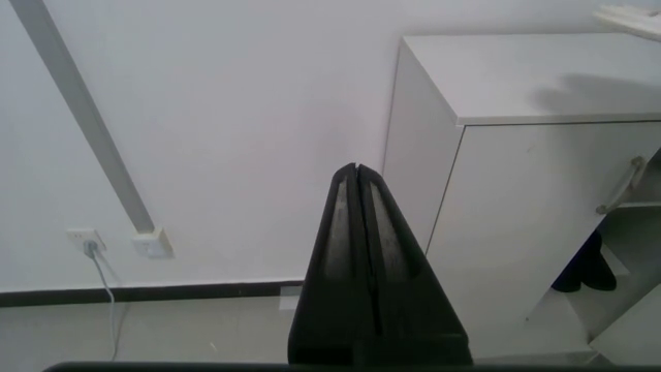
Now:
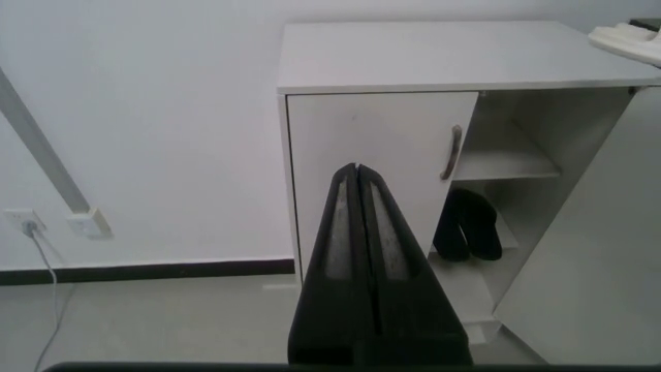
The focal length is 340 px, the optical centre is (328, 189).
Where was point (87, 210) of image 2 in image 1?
[151, 230]
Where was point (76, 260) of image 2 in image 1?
[134, 280]
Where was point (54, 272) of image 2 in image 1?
[111, 291]
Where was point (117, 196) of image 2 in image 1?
[185, 216]
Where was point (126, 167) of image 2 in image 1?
[200, 187]
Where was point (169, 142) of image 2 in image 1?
[250, 160]
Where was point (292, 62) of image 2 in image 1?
[449, 84]
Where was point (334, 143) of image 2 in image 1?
[497, 177]
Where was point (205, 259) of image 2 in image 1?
[266, 279]
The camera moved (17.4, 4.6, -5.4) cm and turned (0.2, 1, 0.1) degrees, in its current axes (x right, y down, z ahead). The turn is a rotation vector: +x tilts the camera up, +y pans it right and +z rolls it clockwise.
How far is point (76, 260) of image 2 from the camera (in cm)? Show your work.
In image 1: (134, 280)
Lens distortion: small
With the camera's turn undone = (134, 280) rotated by (-0.2, -1, -0.1) degrees = (126, 283)
Disparity in x = 126 − 76 = 50 px
Pixels from centre = 126 − 328 = -202 px
Depth = (focal length × move right − pixels from centre × move ahead) / disparity = (340 × 17.4 − (-202) × (-5.4)) / 50 = (5916 − 1090.8) / 50 = 4825.2 / 50 = 96.5 cm
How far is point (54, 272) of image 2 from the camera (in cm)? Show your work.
In image 1: (111, 291)
Lens distortion: small
With the camera's turn undone = (111, 291) rotated by (-0.2, -1, -0.1) degrees = (102, 294)
Disparity in x = 102 − 54 = 48 px
Pixels from centre = 102 − 328 = -226 px
Depth = (focal length × move right − pixels from centre × move ahead) / disparity = (340 × 17.4 − (-226) × (-5.4)) / 48 = (5916 − 1220.4) / 48 = 4695.6 / 48 = 97.8 cm
